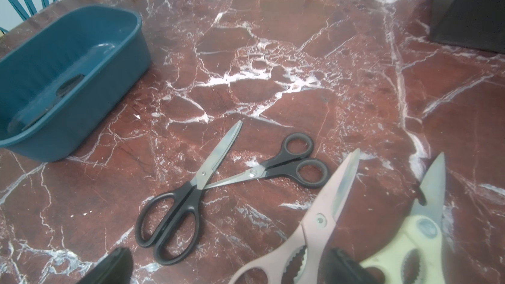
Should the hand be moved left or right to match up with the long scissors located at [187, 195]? Confirmed: left.
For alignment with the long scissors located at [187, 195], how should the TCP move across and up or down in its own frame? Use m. The sideways and vertical offset from the gripper's axis to the long scissors located at [187, 195] is 0.043 m to the left and 0.059 m down.
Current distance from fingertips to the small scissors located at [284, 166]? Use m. About 0.144 m from the small scissors located at [284, 166].
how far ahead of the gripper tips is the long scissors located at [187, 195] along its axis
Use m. Estimated 0.110 m.
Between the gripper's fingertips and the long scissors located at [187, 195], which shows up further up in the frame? The long scissors located at [187, 195] is further up in the frame.
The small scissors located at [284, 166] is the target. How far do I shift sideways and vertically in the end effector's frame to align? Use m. To line the gripper up with the small scissors located at [284, 166] in its own frame, it should move 0.062 m to the right and 0.034 m down.
